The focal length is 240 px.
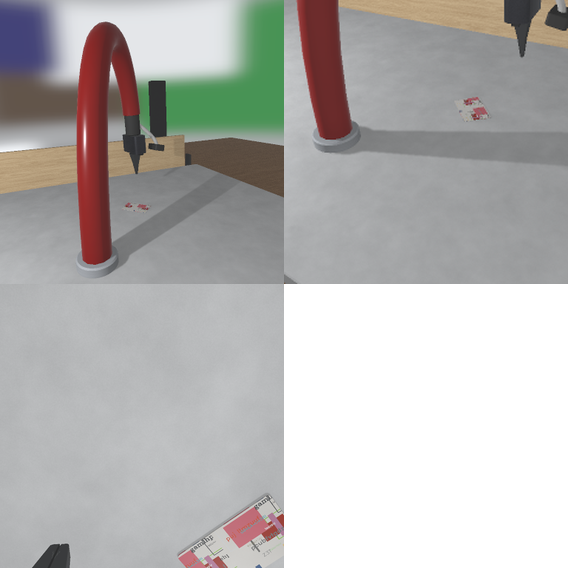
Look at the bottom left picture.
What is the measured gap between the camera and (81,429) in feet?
0.539

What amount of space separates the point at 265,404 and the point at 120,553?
0.154 m

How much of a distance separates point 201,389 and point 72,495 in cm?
11.8

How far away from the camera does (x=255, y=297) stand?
14.9 cm

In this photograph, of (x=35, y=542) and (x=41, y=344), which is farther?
(x=35, y=542)

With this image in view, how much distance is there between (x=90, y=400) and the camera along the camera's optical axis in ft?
0.526

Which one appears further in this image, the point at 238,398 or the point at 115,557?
the point at 115,557

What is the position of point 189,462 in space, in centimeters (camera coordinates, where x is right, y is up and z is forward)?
(3.4, -2.6, 17.2)

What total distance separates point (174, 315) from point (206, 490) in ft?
0.405

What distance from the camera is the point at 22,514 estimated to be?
6.98 inches

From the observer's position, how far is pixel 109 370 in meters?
0.156

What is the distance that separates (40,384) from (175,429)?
0.095m

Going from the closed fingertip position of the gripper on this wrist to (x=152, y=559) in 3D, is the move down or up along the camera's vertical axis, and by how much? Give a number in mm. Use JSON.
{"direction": "down", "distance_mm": 55}

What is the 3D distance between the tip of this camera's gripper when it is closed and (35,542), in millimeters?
104

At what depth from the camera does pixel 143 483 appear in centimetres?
17.5

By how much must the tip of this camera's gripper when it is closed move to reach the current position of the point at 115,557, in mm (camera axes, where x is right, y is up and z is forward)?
(13, -53, 90)

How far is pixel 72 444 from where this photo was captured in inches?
6.56

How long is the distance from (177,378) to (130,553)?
0.454ft

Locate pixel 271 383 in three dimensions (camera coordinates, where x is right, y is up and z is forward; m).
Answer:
(0.087, 0.029, 0.162)

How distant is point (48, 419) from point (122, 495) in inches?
2.95

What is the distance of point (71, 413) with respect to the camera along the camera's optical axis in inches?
6.37

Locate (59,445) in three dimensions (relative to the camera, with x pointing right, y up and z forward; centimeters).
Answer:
(-5.7, -1.4, 16.6)

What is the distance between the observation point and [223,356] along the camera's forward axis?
15.7 cm

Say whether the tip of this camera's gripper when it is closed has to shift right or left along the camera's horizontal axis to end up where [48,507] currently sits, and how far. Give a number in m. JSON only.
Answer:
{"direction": "left", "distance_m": 0.036}

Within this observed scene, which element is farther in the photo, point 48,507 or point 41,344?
point 48,507
